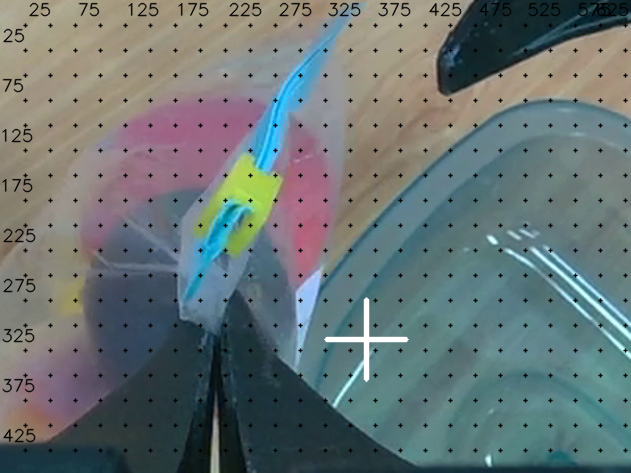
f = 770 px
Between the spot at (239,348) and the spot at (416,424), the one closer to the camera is the spot at (239,348).
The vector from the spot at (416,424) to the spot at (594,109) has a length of 0.164 m.
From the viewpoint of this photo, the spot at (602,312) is 0.419 m away.
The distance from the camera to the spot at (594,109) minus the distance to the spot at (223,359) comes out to 0.252 m.
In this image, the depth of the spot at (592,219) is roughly 0.425 m.
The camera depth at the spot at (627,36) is 0.515 m.
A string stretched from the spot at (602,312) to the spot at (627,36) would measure 0.200 m.
